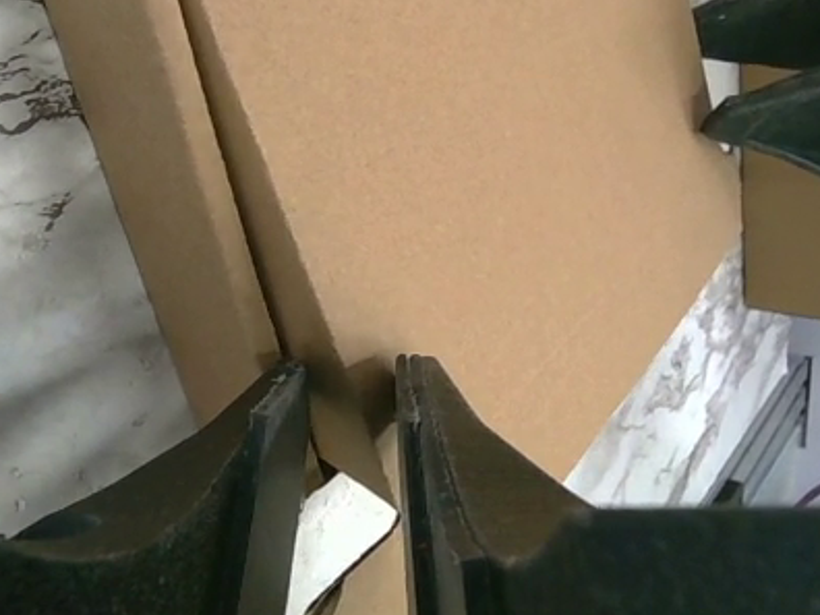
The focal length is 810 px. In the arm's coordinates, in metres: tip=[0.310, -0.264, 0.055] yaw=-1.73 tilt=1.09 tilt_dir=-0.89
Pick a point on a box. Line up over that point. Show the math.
Box: pixel (808, 230)
Spot straight below the gripper: (351, 372)
Error right in the image ≈ 0.434 m
Error up in the image ≈ -0.009 m, after correcting for the viewing angle (in raw pixels, the point is above the landing spot)
Image right, in the arm's axes = (cos(yaw), sin(yaw)) = (cos(-1.73), sin(-1.73)) = (-0.159, -0.987)
Image up, in the arm's axes = (-sin(yaw), cos(yaw)) = (0.987, -0.159)
Move = error right × image right + error up × image up = 0.434 × (-0.159, -0.987) + (-0.009) × (0.987, -0.159) = (-0.078, -0.427) m
Target = tip + move = (0.310, -0.264) + (-0.078, -0.427) = (0.232, -0.691) m
Distance to move = √((-0.078)² + (-0.427)²) = 0.434 m
Lined up before the move (within 0.02 m)? 0.434 ≥ 0.02, so no
